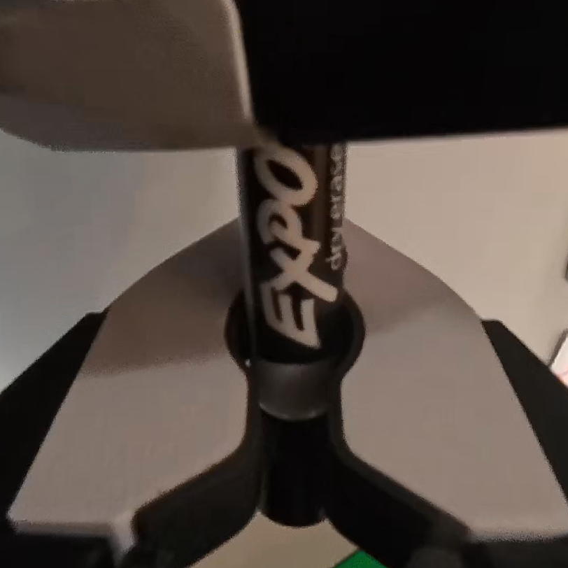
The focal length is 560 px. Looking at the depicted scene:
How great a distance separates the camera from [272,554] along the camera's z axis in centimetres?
31.7

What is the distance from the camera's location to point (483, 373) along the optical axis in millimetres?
86

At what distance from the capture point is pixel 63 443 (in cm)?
7.5

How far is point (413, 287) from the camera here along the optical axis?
0.343ft

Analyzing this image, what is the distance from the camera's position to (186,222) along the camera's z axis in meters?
0.179

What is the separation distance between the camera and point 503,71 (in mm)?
43
